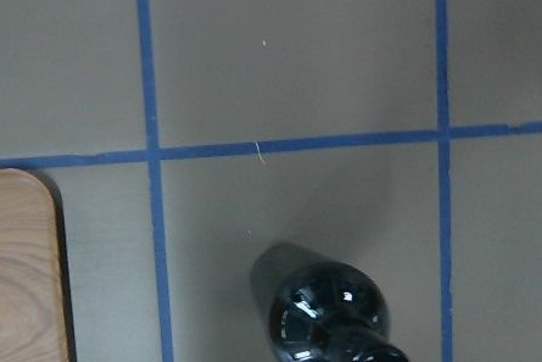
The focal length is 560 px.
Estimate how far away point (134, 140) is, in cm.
46.3
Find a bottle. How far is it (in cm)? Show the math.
Pixel: (325, 315)
Opposite edges: (274, 354), (385, 307)
Apparent size = sqrt((385 - 274)**2 + (354 - 307)**2) = 121 px
Physical size ~ 7.1 cm
Depth = focal length * physical size / apparent size = 560 * 7.1 / 121 = 32.9 cm
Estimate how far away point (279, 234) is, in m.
0.475
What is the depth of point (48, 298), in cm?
47.1
